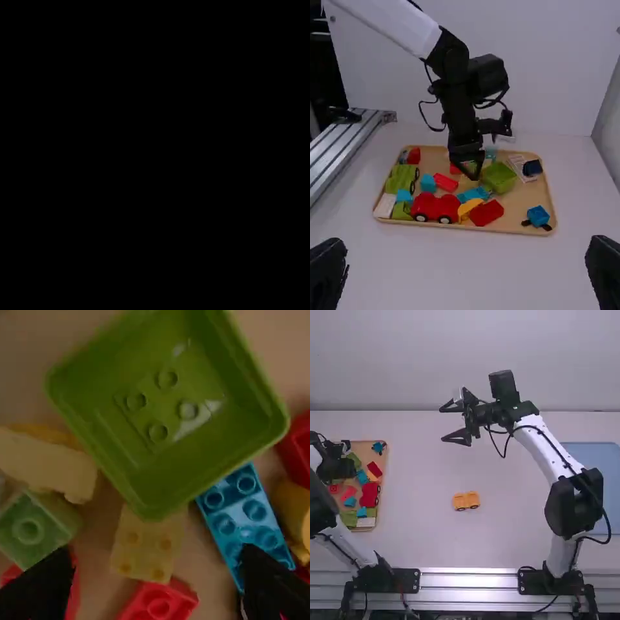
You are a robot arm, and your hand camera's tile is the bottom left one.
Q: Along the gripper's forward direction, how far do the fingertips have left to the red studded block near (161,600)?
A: 1.0 in
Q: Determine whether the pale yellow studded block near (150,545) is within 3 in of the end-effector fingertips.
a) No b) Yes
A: b)
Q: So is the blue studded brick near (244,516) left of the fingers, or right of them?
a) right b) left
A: a)
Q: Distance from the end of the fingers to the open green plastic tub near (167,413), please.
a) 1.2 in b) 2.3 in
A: b)
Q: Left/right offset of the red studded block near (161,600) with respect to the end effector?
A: right: 0.1 in
